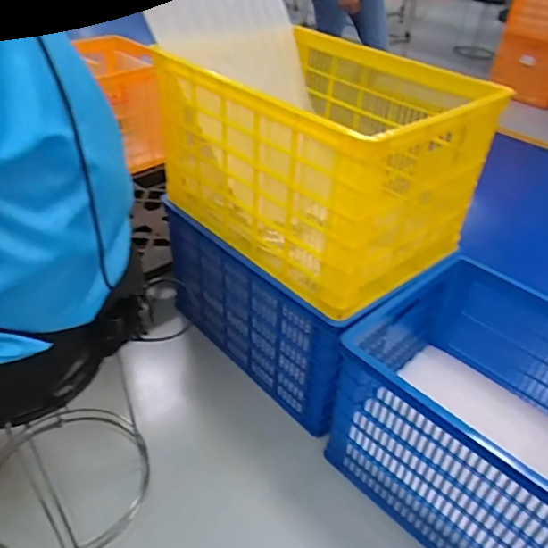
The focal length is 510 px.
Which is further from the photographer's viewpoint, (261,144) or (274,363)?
(274,363)

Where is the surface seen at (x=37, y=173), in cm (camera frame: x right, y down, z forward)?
(-25.3, -10.8, 54.2)

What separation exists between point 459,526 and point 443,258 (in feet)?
1.994

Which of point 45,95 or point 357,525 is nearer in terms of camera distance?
point 45,95

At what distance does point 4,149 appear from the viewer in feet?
1.578

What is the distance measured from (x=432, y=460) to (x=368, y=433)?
148 mm

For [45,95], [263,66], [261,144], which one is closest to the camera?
[45,95]

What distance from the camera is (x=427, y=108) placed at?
121.3cm

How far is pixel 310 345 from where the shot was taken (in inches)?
44.80

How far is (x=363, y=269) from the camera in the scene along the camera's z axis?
1032 mm

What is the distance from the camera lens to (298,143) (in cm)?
93.6

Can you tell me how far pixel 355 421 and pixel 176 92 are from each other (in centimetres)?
85.0

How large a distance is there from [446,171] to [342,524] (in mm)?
800

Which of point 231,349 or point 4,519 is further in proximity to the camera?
point 231,349

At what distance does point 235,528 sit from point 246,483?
96mm

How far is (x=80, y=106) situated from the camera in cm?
59.5

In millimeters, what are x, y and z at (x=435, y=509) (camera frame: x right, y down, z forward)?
(325, 472, 1013)

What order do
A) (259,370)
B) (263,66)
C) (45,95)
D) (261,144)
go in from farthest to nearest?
(259,370) > (263,66) > (261,144) > (45,95)

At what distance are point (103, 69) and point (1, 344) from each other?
2062 millimetres

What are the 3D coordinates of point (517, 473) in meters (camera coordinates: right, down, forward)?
(0.390, 0.320, 0.809)

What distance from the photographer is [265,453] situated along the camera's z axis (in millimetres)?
1216

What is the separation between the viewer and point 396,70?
1216 mm

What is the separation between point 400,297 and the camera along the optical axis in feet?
3.799
